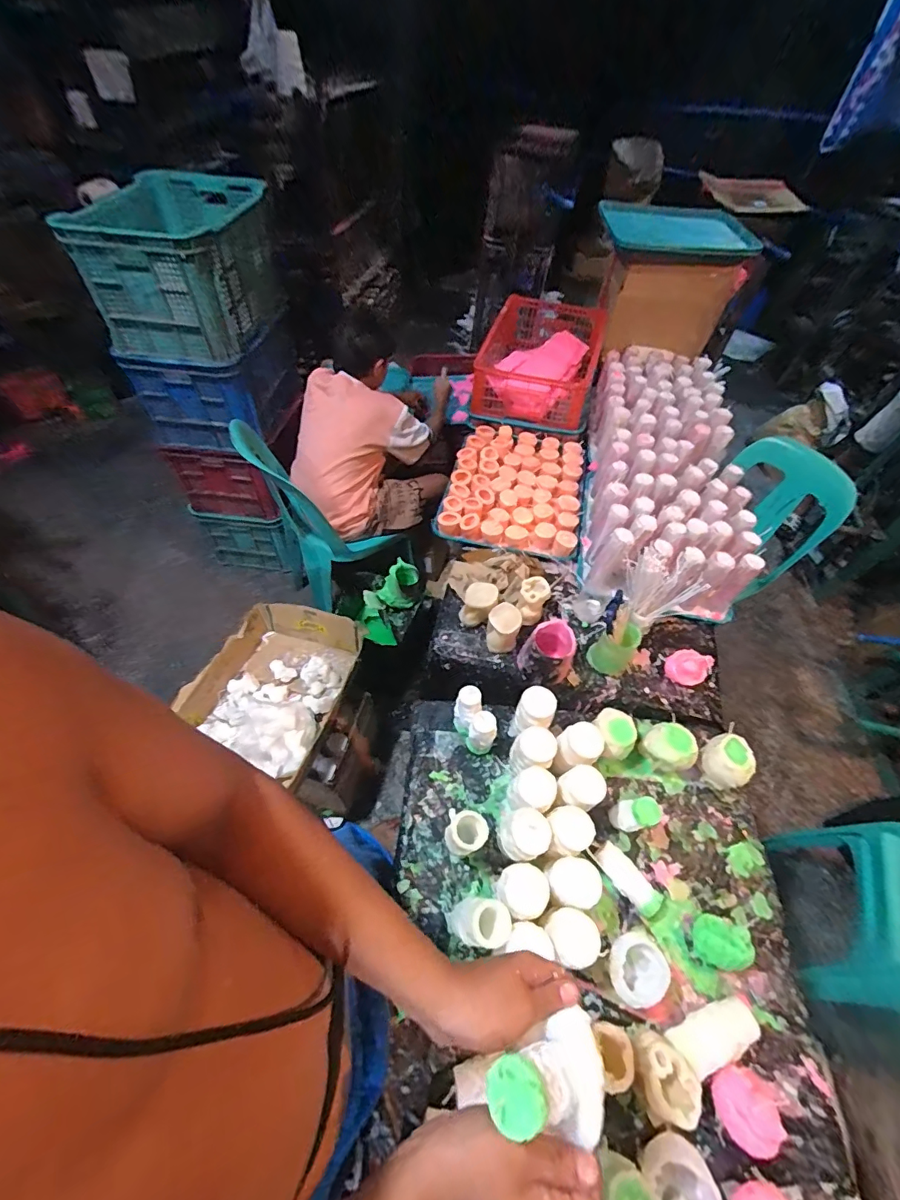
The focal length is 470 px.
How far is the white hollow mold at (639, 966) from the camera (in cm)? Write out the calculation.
Opposite edges: (638, 930), (638, 1011)
Real size ≈ 11.0 cm
Size in the image = 1011 - 930 = 81 px
Depth = focal length × real size / size in the image = 470 × 11.0 / 81 = 63.8 cm
